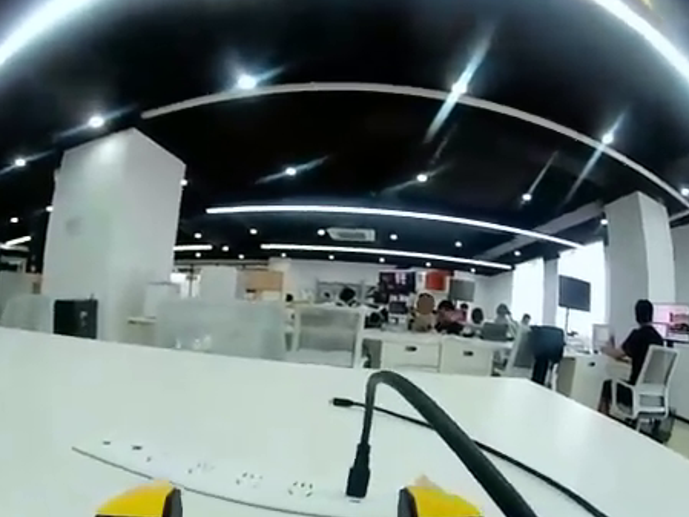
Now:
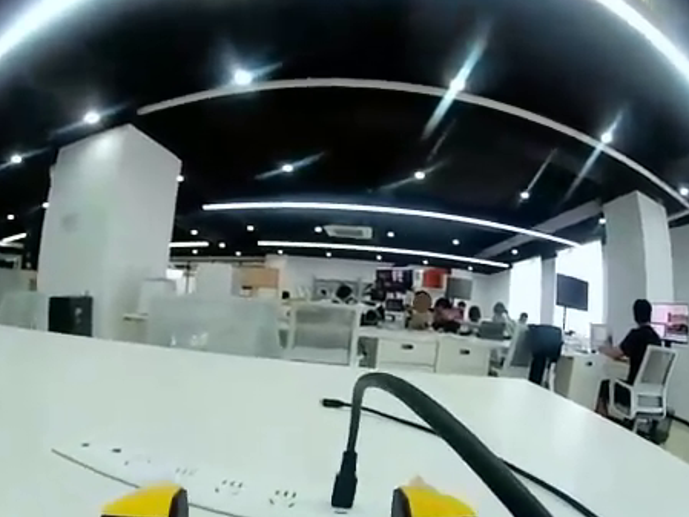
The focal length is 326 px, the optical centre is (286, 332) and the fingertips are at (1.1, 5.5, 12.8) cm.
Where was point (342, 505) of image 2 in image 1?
[357, 495]
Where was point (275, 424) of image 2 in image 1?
[287, 422]
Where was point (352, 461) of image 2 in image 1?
[365, 452]
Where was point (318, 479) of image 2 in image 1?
[331, 472]
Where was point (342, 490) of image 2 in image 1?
[356, 480]
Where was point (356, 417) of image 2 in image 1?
[369, 410]
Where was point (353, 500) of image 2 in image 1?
[366, 491]
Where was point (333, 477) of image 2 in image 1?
[347, 469]
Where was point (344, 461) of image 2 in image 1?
[358, 453]
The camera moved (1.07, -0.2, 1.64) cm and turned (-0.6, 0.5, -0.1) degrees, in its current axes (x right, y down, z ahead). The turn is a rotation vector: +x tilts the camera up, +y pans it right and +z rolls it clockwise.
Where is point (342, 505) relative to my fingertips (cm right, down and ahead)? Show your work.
Match in image 1: (357, 495)
Lens distortion: too large to triangulate
Depth ≈ 20.7 cm
Right of the camera ≈ 4.0 cm
Down from the camera ≈ 12.3 cm
Offset = (right, down, depth) − fingertips = (4.0, 12.3, 20.7) − (1.1, 5.5, 12.8) = (2.9, 6.8, 7.9) cm
Between the fingers? no
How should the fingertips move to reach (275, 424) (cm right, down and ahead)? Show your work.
Match in image 1: (287, 422)
Lens distortion: small
With the camera's turn undone = (287, 422) rotated by (0.6, -0.5, 0.1) degrees = (284, 418)
Parallax in x = 284 − 275 = 9 px, too small to triangulate
Depth ≈ 38.4 cm
Right of the camera ≈ -1.3 cm
Down from the camera ≈ 11.1 cm
Offset = (right, down, depth) − fingertips = (-1.3, 11.1, 38.4) − (1.1, 5.5, 12.8) = (-2.4, 5.6, 25.6) cm
Between the fingers? no
